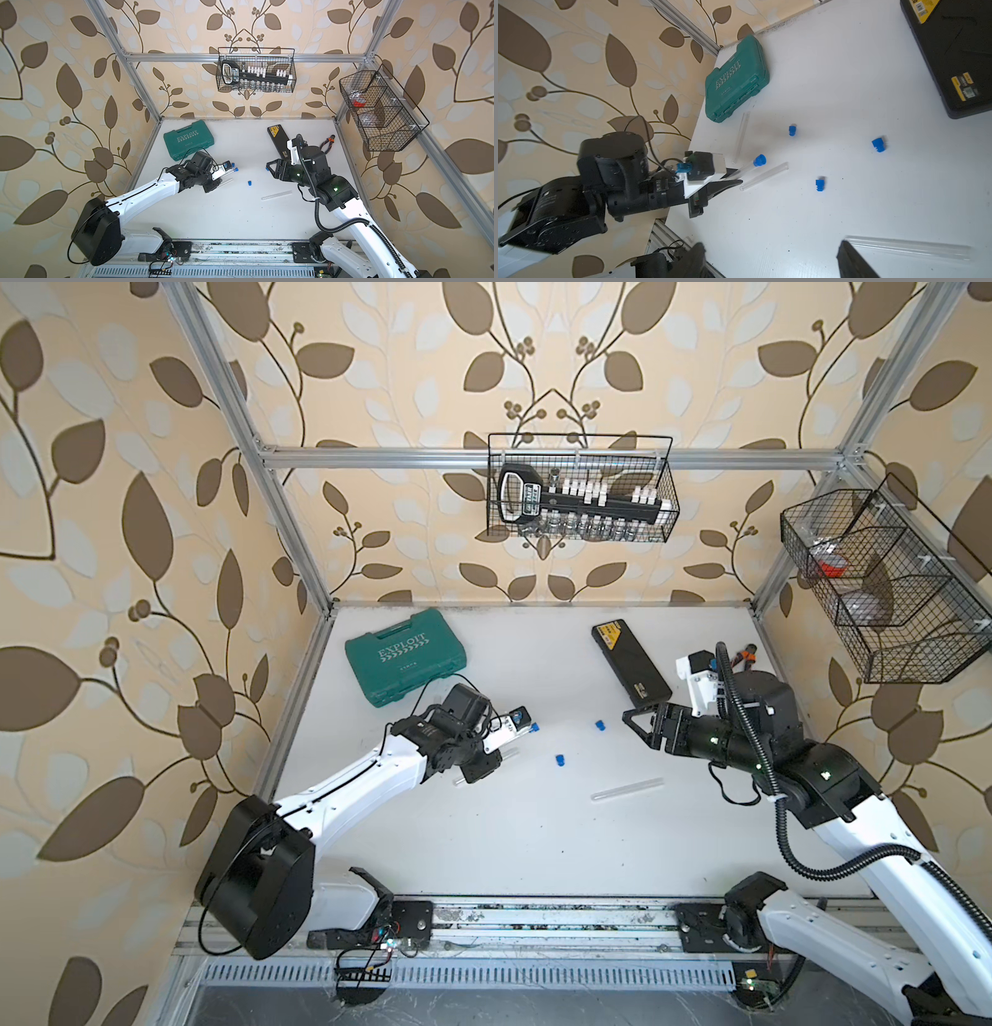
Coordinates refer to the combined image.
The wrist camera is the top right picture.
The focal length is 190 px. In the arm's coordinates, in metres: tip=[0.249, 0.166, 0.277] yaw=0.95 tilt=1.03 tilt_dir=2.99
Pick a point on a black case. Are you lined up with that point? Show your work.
Black case: at (971, 43)
Going straight down, the gripper lands at: (871, 241)
Gap right in the image: about 0.184 m
Gap up in the image: about 0.247 m
Image right, in the arm's axes = (cos(yaw), sin(yaw)) = (cos(0.95), sin(0.95)) = (0.582, 0.813)
Image up, in the arm's axes = (-sin(yaw), cos(yaw)) = (-0.813, 0.582)
Move = gap right * image right + gap up * image up = 0.184 * (0.582, 0.813) + 0.247 * (-0.813, 0.582) = (-0.094, 0.293) m
Target = tip + move = (0.249, 0.166) + (-0.094, 0.293) = (0.155, 0.459) m
Distance to move = sqrt((-0.094)^2 + 0.293^2) = 0.308 m
Lined up (within 0.02 m)? 0.308 >= 0.02, so no
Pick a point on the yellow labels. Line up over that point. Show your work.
Yellow labels: at (964, 87)
Going straight down, the gripper lands at: (871, 241)
Gap right in the image: about 0.158 m
Gap up in the image: about 0.186 m
Image right, in the arm's axes = (cos(yaw), sin(yaw)) = (cos(0.95), sin(0.95)) = (0.582, 0.813)
Image up, in the arm's axes = (-sin(yaw), cos(yaw)) = (-0.813, 0.582)
Move = gap right * image right + gap up * image up = 0.158 * (0.582, 0.813) + 0.186 * (-0.813, 0.582) = (-0.059, 0.237) m
Target = tip + move = (0.249, 0.166) + (-0.059, 0.237) = (0.190, 0.403) m
Distance to move = sqrt((-0.059)^2 + 0.237^2) = 0.244 m
Lined up before the move (within 0.02 m)? 0.244 >= 0.02, so no
